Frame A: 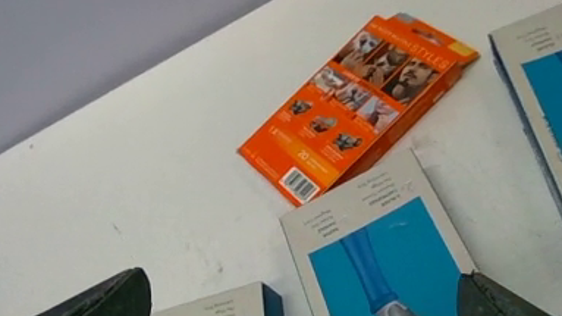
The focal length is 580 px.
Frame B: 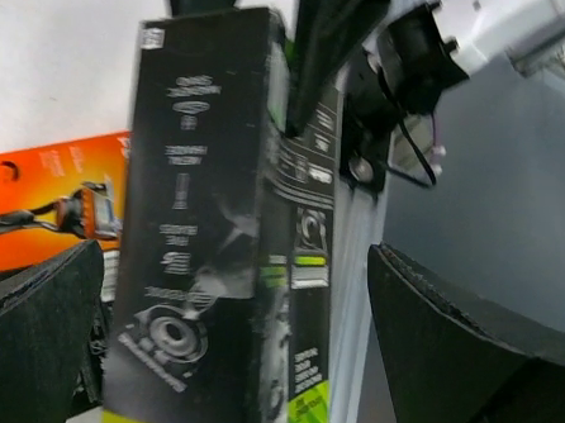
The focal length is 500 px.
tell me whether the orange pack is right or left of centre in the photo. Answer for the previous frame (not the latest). Right
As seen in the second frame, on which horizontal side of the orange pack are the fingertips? Right
